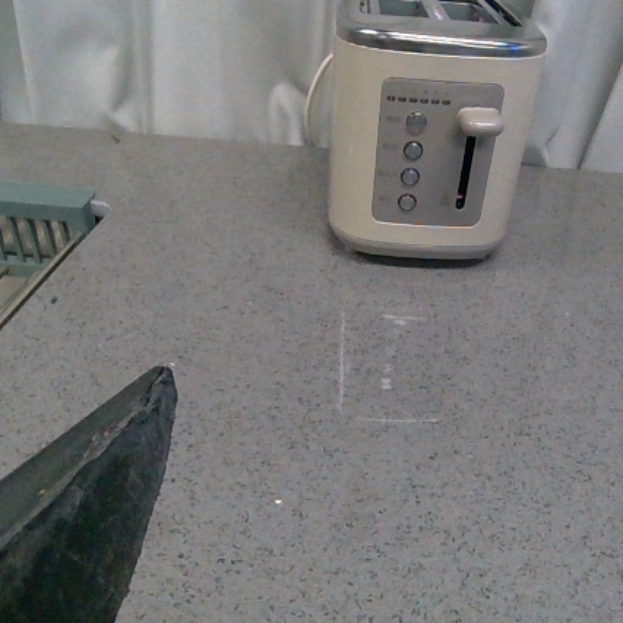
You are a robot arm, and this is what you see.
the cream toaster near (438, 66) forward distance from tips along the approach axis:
340 mm
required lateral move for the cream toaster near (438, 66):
Right
